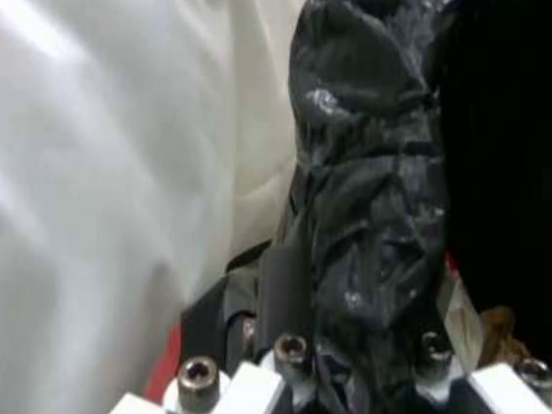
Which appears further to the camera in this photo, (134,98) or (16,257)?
(134,98)

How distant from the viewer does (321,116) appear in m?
0.118

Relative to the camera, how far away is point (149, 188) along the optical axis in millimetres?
162

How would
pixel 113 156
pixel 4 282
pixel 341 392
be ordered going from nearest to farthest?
pixel 341 392, pixel 4 282, pixel 113 156

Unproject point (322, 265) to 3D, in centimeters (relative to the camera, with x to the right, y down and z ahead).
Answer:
(1.1, 1.0, 10.8)

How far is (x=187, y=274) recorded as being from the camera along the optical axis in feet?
0.591

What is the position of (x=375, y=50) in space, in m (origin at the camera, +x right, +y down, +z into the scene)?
(0.024, -0.028, 0.116)

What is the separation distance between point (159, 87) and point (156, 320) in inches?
2.42

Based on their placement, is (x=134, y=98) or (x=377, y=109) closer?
(x=377, y=109)

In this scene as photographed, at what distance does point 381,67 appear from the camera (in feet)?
0.378

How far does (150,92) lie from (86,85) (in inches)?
1.03

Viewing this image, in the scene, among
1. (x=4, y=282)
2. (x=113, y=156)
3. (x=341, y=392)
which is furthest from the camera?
(x=113, y=156)

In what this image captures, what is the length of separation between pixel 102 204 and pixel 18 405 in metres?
0.048

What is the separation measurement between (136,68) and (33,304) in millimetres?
67

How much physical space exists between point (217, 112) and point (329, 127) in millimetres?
97

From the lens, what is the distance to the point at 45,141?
5.15 inches

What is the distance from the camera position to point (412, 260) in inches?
3.98

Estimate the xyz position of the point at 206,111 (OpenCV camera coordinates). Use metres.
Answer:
(-0.028, -0.029, 0.195)

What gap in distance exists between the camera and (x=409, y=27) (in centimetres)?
11.7

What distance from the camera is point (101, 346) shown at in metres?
0.144

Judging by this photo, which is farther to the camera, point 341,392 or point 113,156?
point 113,156

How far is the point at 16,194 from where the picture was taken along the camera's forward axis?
0.123 meters

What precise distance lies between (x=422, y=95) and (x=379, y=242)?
0.029 m
